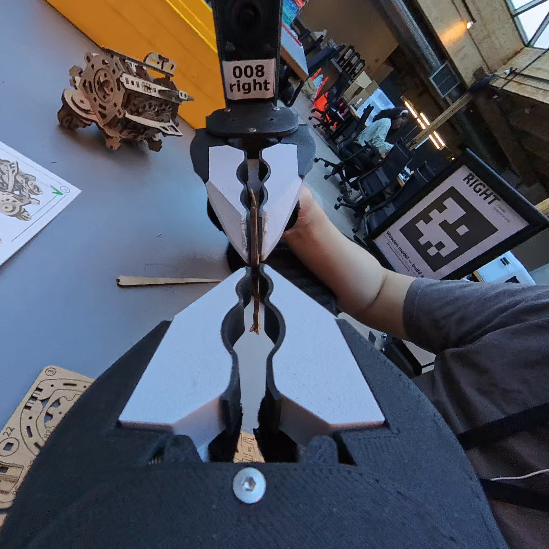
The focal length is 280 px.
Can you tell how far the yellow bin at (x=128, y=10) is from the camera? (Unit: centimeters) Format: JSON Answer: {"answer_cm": 35.1}
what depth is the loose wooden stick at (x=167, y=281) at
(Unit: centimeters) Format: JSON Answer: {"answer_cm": 23.6}
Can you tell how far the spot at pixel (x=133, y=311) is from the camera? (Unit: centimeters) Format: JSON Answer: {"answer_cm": 20.0}
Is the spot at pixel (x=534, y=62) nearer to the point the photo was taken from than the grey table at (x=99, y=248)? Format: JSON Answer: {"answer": false}
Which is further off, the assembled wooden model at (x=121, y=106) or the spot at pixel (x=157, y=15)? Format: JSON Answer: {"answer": "spot at pixel (x=157, y=15)"}
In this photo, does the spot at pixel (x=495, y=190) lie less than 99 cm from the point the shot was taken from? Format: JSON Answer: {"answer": true}
